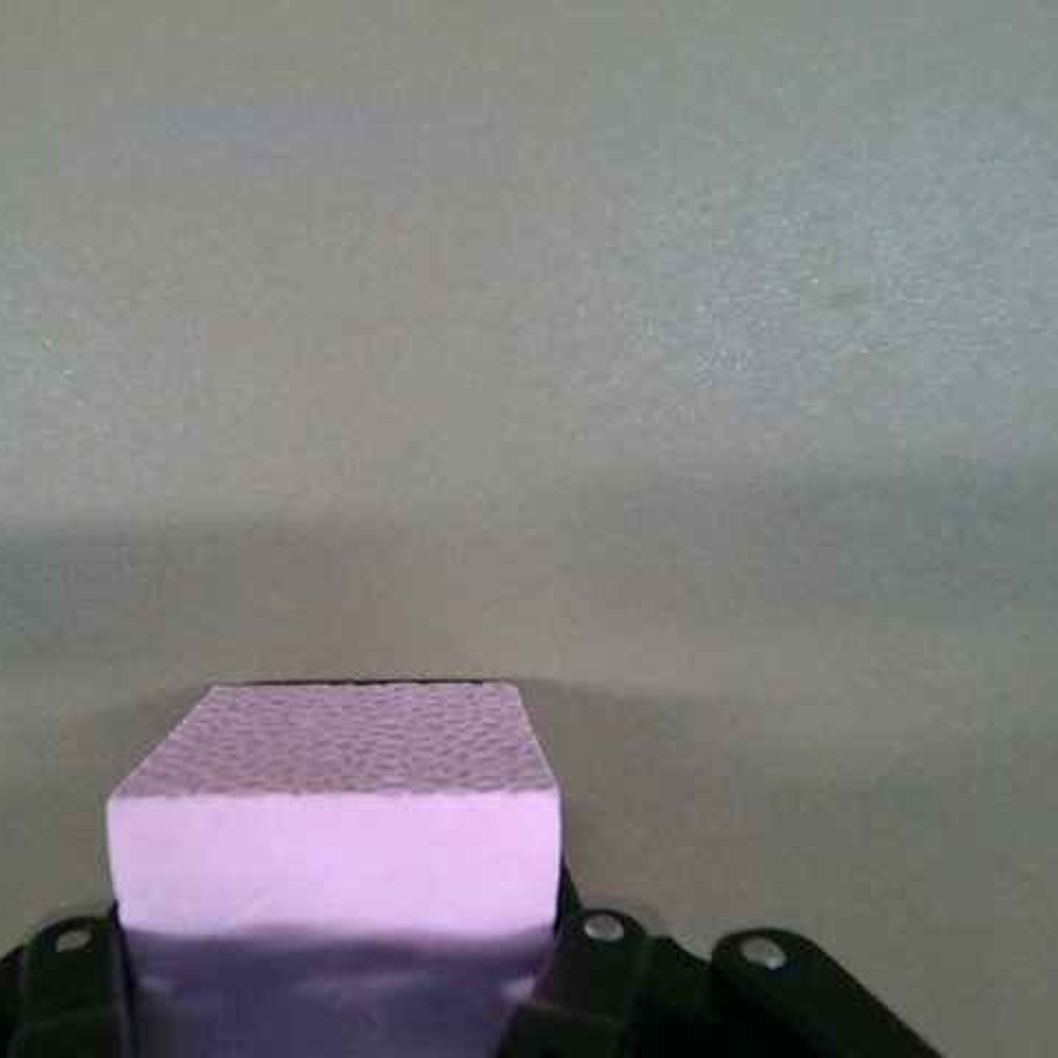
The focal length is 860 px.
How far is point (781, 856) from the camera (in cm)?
17.6
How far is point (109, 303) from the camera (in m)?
0.170
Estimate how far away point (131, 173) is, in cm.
16.7
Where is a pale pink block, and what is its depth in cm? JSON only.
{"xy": [331, 810], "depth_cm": 10.8}
